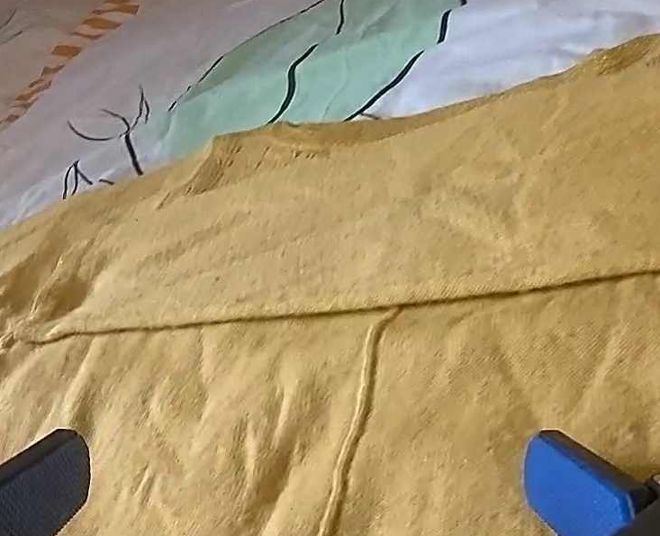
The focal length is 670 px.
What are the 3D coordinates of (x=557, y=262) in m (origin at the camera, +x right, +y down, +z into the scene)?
(0.068, -0.002, 0.194)

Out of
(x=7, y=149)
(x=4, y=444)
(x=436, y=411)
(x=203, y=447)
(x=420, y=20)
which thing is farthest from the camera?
(x=7, y=149)

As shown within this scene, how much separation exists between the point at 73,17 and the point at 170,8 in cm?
23.1

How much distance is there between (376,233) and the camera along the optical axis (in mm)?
242

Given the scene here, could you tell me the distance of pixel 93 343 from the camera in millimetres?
274

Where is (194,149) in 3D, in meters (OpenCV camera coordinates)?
(-0.084, -0.074, 0.409)

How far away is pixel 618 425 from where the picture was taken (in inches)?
5.74

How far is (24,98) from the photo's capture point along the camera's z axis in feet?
2.398

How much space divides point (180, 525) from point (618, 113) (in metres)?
0.211

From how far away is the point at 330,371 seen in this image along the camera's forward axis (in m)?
0.201

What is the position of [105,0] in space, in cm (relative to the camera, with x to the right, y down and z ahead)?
(-32.7, -39.5, 89.7)

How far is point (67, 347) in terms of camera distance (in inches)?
11.04

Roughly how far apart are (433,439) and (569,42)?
232 mm

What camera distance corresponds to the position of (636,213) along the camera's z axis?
0.196 meters

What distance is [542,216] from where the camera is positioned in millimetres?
212

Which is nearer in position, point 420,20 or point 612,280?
point 612,280

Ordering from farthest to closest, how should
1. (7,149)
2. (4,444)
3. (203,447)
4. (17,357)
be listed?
1. (7,149)
2. (17,357)
3. (4,444)
4. (203,447)

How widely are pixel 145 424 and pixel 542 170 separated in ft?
0.540

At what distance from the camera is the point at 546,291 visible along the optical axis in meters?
0.188

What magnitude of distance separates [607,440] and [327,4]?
45.6 centimetres

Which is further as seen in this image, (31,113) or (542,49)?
(31,113)

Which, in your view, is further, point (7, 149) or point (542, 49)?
point (7, 149)

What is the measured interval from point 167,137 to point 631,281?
33.7 cm
